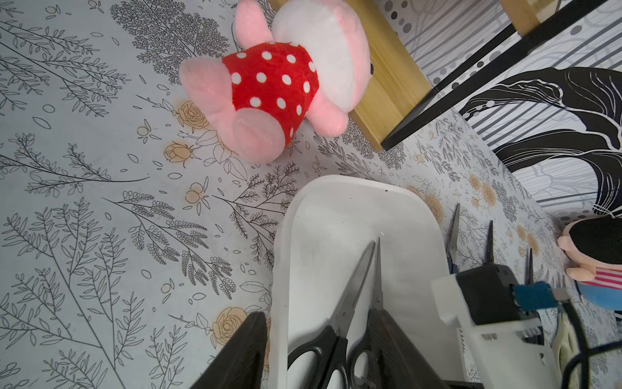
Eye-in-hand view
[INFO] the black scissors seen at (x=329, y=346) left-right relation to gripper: right
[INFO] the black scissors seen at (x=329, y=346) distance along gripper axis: 0.056 m
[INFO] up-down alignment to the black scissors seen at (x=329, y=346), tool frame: 0.113 m down
